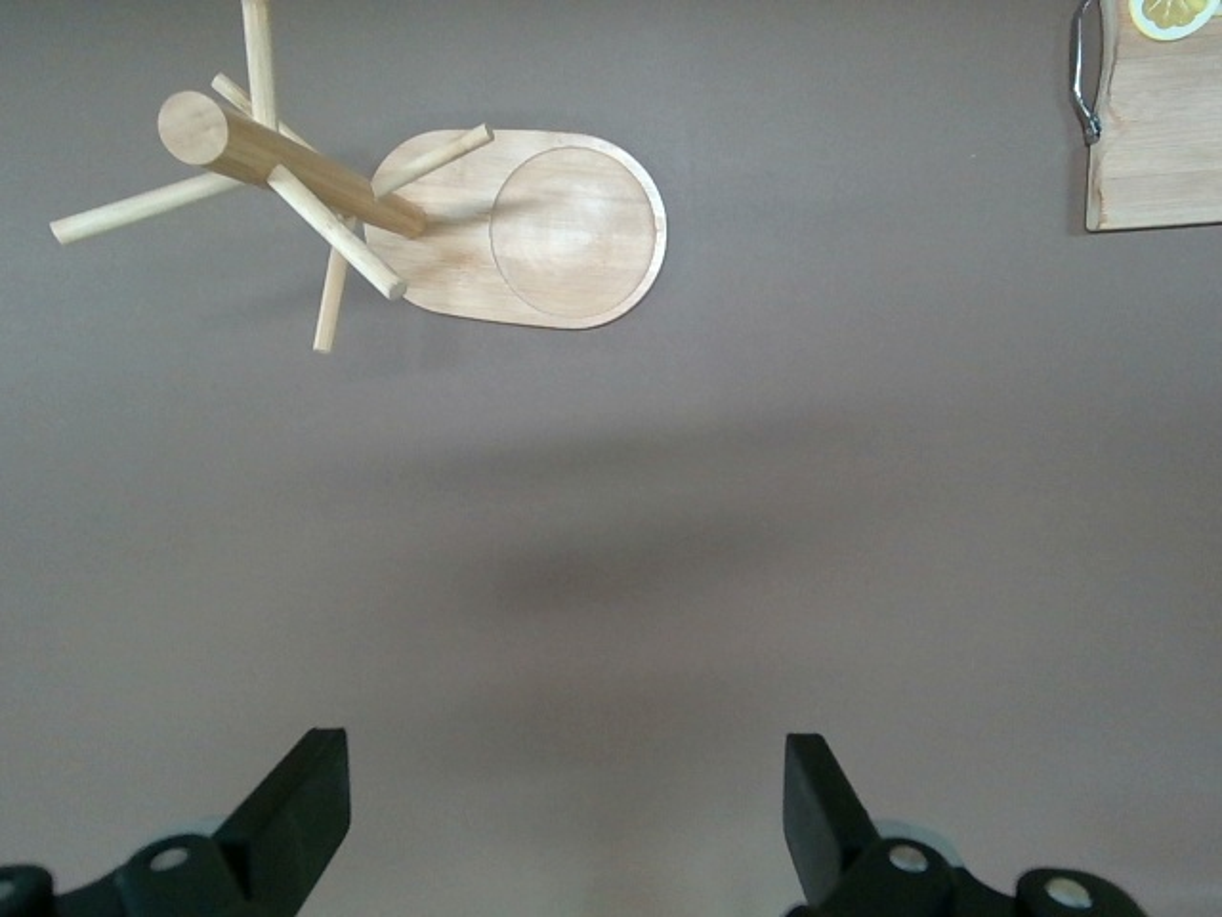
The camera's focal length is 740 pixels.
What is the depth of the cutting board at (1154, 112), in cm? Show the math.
Actual span ≈ 12.2 cm
Opposite edges: (1154, 41), (1154, 226)
Span in pixels = 226 - 41 = 185 px
Distance = focal length × actual span / span in pixels = 740 × 12.2 / 185 = 48.8 cm
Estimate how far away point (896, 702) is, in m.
0.626
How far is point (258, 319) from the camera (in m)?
0.558
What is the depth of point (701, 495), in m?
0.587
